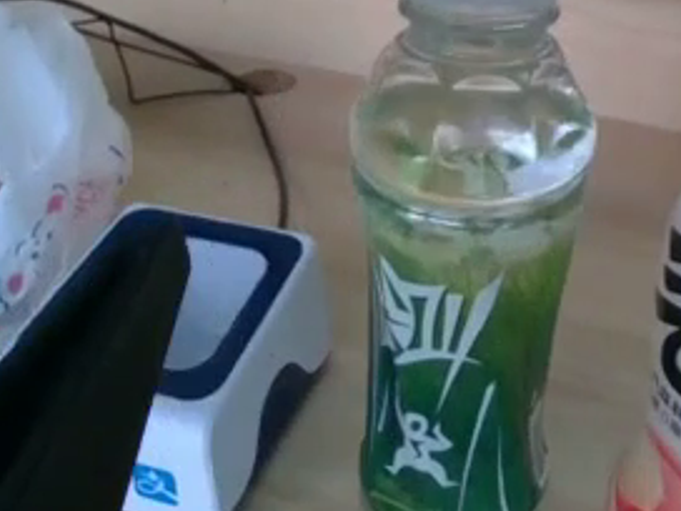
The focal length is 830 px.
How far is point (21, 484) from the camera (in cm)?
7.6
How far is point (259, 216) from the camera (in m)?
0.485
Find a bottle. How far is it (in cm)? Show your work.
Pixel: (471, 136)
Edges: (364, 209), (579, 209)
Size in the image = 579 - 364 = 215 px
Actual size ≈ 5.6 cm
Distance = focal length · actual size / size in the image = 830 · 5.6 / 215 = 21.6 cm
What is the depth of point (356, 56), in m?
0.623
